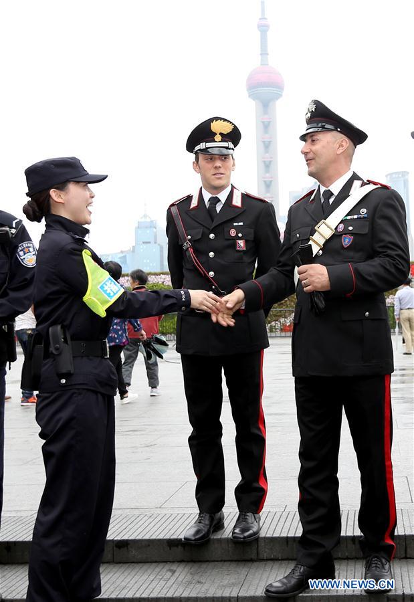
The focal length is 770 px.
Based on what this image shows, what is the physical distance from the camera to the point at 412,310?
57.3 feet

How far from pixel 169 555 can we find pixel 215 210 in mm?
1928

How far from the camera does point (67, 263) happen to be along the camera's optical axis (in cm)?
348

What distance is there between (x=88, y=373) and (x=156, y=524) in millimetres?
1331

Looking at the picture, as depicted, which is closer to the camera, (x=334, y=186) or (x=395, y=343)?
(x=334, y=186)

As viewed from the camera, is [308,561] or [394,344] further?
[394,344]

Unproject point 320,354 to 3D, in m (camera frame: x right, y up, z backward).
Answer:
(0.54, -0.26, -3.63)

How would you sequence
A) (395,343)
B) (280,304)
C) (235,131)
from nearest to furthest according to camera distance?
1. (235,131)
2. (395,343)
3. (280,304)

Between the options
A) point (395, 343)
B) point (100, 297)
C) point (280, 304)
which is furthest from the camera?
point (280, 304)

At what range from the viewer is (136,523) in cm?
447

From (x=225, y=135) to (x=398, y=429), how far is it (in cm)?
433

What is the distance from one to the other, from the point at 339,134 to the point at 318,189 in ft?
0.98

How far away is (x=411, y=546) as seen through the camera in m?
3.95

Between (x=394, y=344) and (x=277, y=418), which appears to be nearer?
(x=277, y=418)

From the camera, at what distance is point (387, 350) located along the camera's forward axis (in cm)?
363

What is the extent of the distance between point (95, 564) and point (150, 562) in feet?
2.22

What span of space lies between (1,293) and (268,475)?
8.22ft

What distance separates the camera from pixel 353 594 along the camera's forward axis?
3539 mm

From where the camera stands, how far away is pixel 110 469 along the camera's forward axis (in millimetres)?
3666

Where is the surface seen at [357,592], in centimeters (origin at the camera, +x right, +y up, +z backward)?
(70, -136, -356)

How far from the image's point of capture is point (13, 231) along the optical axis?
4371 mm

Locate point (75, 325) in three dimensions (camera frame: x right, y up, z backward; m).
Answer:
(-0.60, -0.11, -3.51)

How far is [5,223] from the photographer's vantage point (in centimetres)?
441
